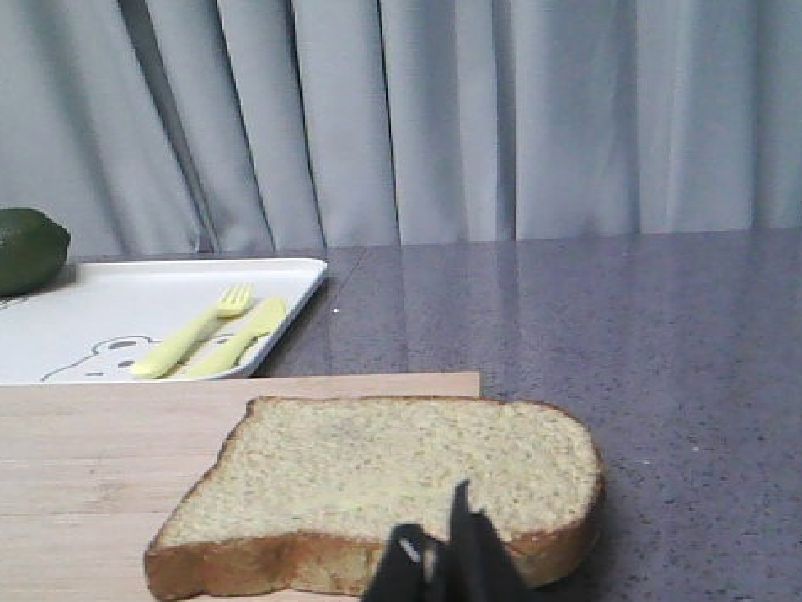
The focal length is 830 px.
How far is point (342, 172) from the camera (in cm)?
75.5
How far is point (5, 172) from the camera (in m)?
0.774
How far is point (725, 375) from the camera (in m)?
0.441
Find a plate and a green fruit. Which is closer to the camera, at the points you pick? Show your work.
Plate: at (80, 333), depth ≈ 56.2 cm
Green fruit: at (12, 250), depth ≈ 63.0 cm
Compare the depths: 56.2 < 63.0
Closer: plate
